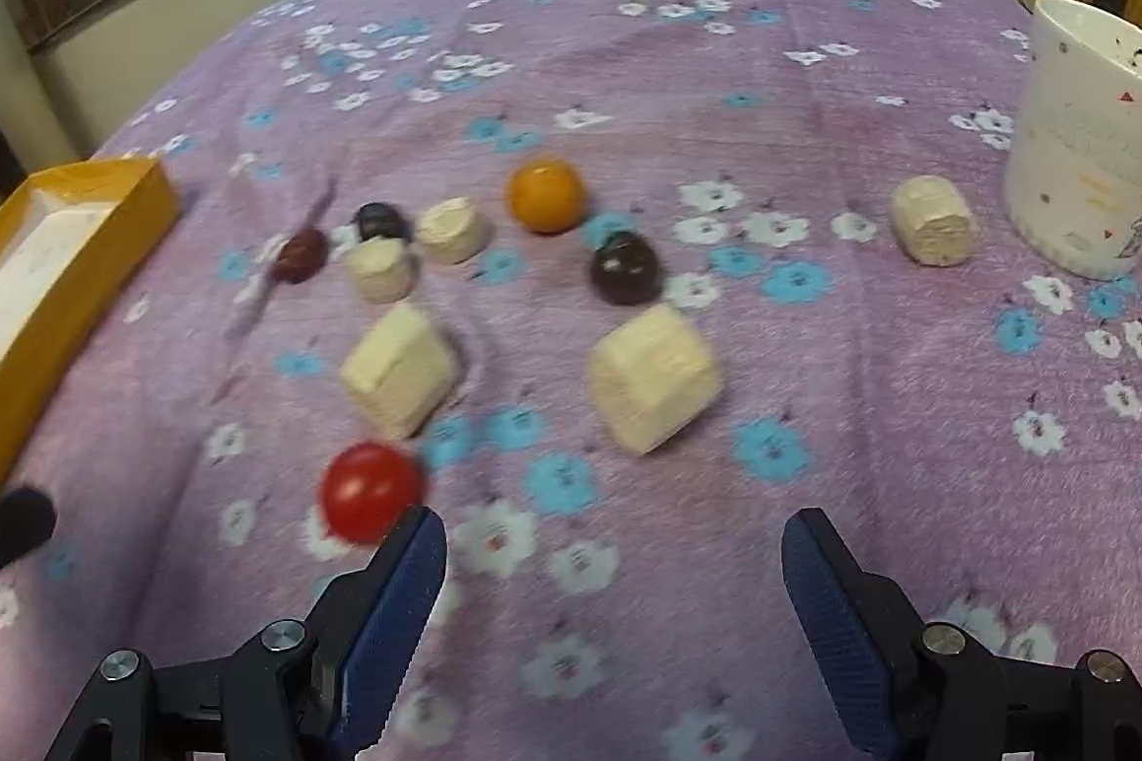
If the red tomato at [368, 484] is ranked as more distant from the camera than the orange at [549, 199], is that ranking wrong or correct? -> wrong
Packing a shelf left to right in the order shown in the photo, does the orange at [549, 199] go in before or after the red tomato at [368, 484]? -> after
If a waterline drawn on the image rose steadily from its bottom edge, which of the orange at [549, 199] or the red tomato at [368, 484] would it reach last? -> the orange
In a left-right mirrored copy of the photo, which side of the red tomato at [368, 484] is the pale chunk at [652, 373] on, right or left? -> left
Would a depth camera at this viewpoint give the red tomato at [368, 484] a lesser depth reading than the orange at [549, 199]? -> yes
